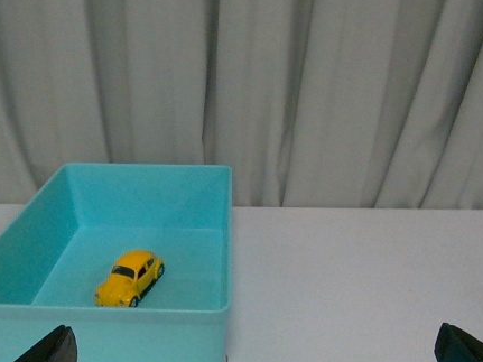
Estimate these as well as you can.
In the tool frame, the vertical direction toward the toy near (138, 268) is down.
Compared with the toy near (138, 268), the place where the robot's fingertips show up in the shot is lower.
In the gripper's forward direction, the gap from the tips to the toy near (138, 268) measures 0.32m.
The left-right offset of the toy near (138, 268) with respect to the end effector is 0.08m to the left.
